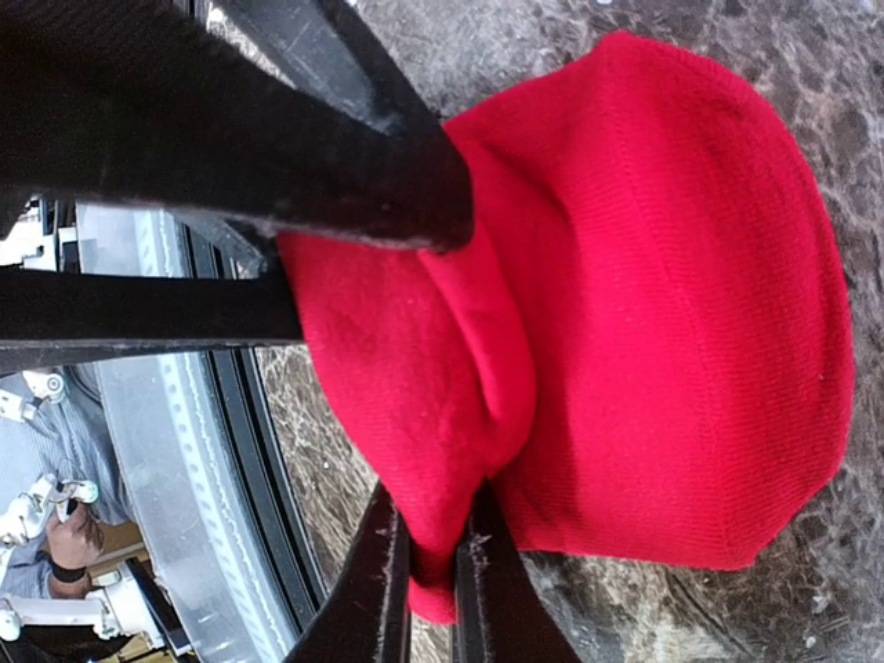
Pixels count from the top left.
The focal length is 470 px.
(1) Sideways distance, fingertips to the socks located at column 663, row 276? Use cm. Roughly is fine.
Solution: 3cm to the right, more or less.
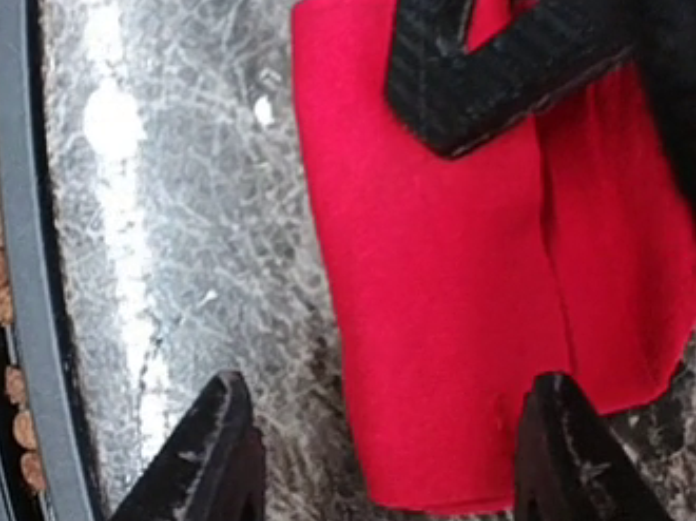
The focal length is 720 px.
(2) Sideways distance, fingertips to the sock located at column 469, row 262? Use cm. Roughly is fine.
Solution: 1cm to the right, more or less.
